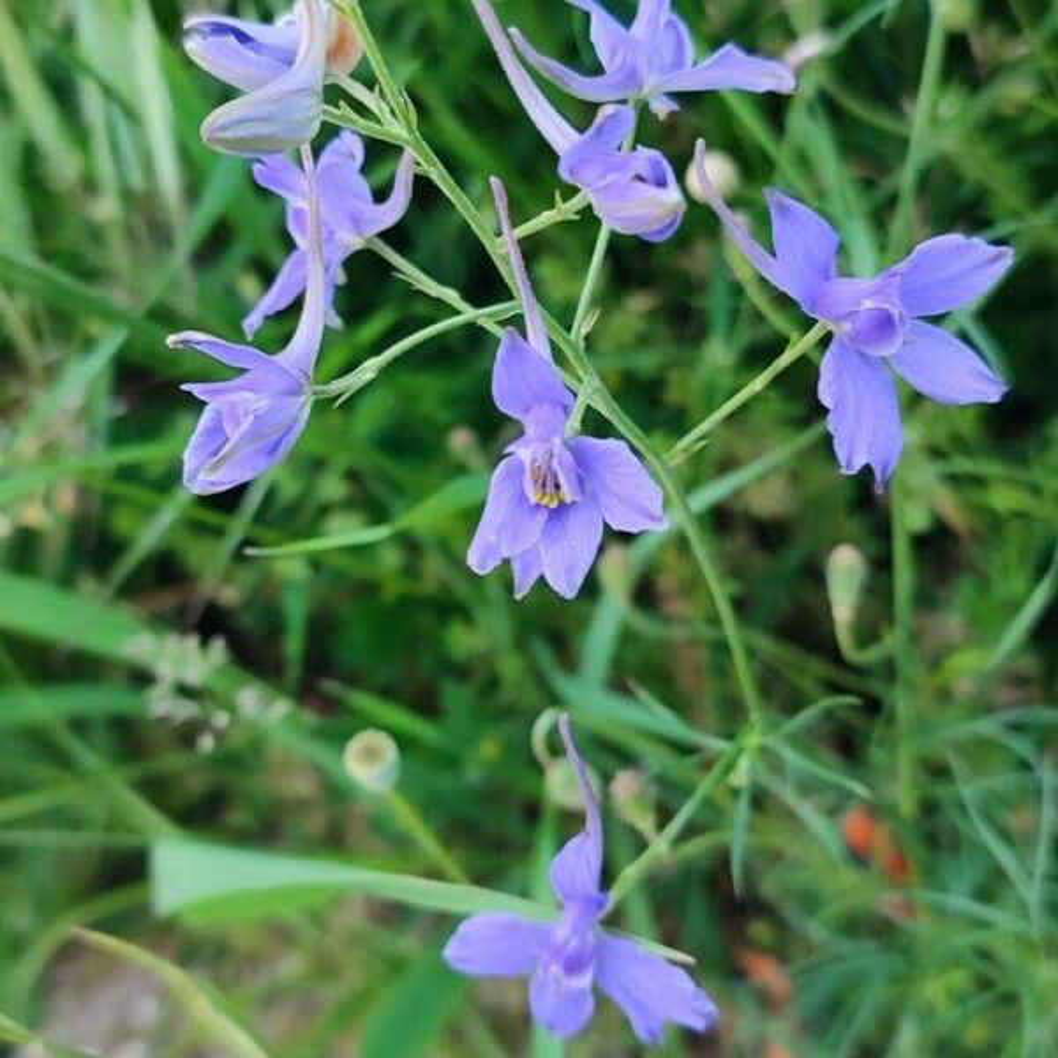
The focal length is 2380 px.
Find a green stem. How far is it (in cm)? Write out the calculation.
Position in the image: (406, 346)
Opposite edges: (314, 395), (515, 302)
Size in the image = sqrt((515 - 314)^2 + (395 - 302)^2) = 221 px
Actual size ≈ 1.8 cm
Distance from the camera = focal length * actual size / size in the image = 2380 * 1.8 / 221 = 19.4 cm
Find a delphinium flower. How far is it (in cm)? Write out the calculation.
Position in the image: (552, 466)
Opposite edges: (496, 180), (570, 596)
Size in the image = sqrt((570 - 496)^2 + (596 - 180)^2) = 423 px
Actual size ≈ 3.5 cm
Distance from the camera = focal length * actual size / size in the image = 2380 * 3.5 / 423 = 19.7 cm
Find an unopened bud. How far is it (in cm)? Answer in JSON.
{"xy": [845, 582], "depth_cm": 24.9}
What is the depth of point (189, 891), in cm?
23.6
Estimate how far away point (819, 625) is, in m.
0.337
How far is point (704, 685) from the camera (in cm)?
32.4
